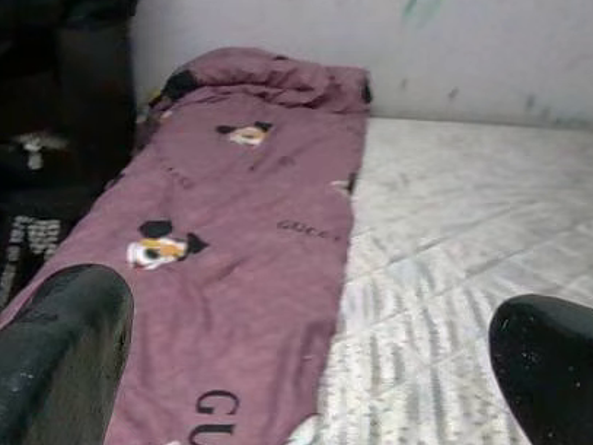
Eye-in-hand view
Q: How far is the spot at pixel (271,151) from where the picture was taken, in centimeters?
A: 114.4
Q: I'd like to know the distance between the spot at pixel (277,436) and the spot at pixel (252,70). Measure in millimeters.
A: 1019
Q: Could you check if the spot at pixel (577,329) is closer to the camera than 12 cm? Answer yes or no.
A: Yes.
